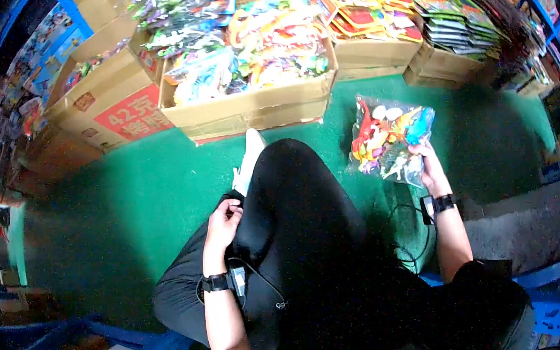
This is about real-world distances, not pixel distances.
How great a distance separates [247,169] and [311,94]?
28.6 cm

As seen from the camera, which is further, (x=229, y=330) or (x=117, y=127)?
(x=117, y=127)

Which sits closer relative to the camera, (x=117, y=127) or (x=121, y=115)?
(x=121, y=115)

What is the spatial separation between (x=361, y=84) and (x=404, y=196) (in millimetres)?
477

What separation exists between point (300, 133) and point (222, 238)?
454mm

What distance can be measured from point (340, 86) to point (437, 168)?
0.514m

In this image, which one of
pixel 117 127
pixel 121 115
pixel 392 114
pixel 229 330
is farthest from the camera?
pixel 117 127

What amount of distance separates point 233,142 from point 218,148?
5.9 cm

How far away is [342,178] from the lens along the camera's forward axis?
68.7 cm

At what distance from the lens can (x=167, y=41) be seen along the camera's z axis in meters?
0.450

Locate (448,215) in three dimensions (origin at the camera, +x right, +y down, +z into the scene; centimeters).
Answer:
(38.7, 8.9, 36.6)

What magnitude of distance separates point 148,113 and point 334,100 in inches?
27.32

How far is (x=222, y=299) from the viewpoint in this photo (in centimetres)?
36.3

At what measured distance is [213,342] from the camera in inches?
12.83

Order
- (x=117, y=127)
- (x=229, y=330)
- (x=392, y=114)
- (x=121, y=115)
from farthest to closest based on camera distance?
(x=117, y=127) → (x=121, y=115) → (x=392, y=114) → (x=229, y=330)

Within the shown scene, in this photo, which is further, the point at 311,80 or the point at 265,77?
the point at 265,77

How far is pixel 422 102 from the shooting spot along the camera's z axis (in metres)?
0.760

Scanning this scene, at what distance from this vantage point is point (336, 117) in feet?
2.434

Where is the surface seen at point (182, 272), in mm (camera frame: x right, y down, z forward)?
(-236, 232, 431)

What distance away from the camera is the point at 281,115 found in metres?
0.648

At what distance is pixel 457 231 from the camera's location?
13.28 inches

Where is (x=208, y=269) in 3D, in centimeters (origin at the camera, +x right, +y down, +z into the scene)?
(-15.4, 20.2, 40.4)

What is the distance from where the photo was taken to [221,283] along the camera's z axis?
39.2 cm
